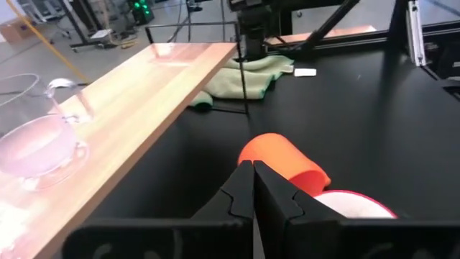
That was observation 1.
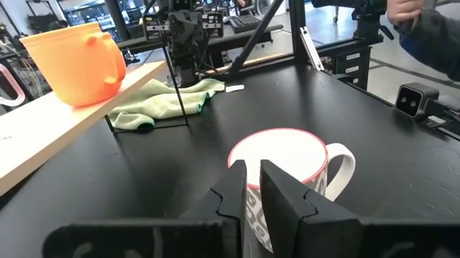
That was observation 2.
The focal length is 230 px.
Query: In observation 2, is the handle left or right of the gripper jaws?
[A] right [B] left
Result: [A]
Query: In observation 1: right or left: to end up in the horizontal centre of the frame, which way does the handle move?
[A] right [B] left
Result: [A]
